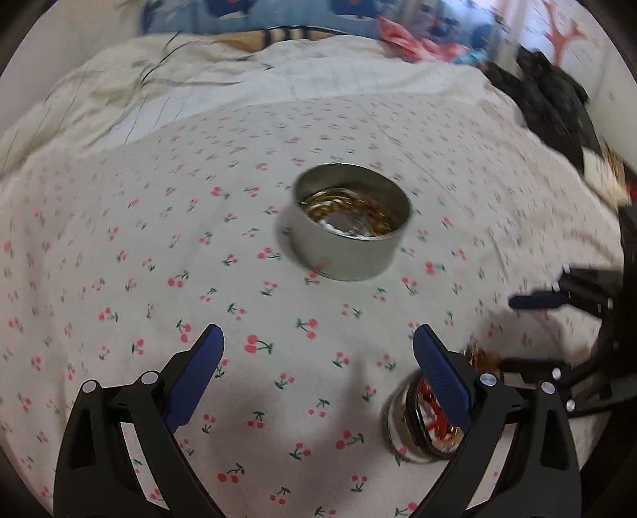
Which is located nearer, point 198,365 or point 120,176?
point 198,365

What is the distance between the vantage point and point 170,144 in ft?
0.960

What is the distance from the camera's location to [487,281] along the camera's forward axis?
0.639 feet

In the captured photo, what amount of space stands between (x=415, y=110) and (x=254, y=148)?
0.332 meters

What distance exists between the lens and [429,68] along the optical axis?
53.5 centimetres

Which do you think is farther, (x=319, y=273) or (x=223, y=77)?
(x=223, y=77)

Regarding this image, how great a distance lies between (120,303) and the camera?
0.156 metres

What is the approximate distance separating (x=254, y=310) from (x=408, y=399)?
124mm

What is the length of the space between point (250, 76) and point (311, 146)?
33.5 centimetres

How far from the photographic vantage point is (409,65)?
518 mm

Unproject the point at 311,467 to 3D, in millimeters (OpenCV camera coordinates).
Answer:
(-3, 127, 110)

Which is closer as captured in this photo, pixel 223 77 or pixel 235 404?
pixel 235 404

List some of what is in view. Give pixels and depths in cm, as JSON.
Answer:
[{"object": "cherry-print bedsheet", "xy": [119, 223], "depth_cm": 18.8}, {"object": "round metal tin", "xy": [350, 223], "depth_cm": 21.1}]

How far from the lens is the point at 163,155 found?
27.5 centimetres

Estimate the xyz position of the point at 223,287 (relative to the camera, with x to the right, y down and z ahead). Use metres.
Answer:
(-0.071, 0.021, 0.177)

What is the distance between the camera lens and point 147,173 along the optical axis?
243 millimetres

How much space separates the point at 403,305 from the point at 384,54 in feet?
3.102

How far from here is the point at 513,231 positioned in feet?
0.763
